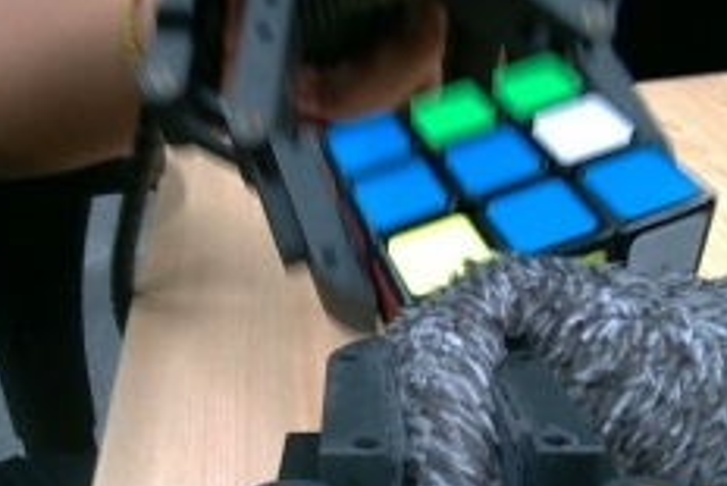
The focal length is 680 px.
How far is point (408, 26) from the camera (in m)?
0.19
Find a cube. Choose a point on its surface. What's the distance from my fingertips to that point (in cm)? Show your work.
Where the fingertips would meet: at (425, 384), depth: about 11.2 cm
Cube: at (509, 164), depth: about 13.2 cm
Ahead = object depth - fingertip depth = 13.2 - 11.2 = 2.0 cm
Right of the fingertips: about 1.8 cm
Down from the fingertips: about -4.1 cm
Total distance = sqrt(ahead^2 + right^2 + down^2) = sqrt(2.0^2 + 1.8^2 + (-4.1)^2) = 4.9 cm
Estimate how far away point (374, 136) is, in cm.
13.9
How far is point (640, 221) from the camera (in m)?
0.11
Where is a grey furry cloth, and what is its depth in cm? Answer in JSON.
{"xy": [681, 393], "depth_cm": 8.3}
